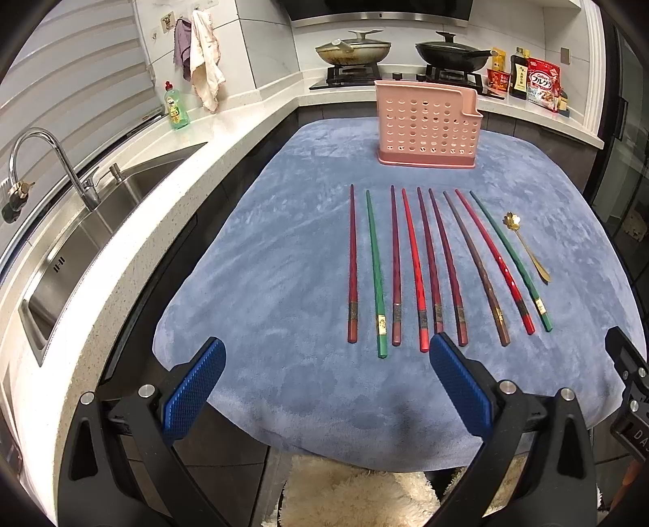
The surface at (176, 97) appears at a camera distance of 701 mm.
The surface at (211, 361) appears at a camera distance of 95 mm.
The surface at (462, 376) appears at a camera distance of 75 mm.
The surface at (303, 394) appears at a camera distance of 186 mm.
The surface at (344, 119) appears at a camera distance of 610 mm.
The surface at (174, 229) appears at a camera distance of 314 mm.
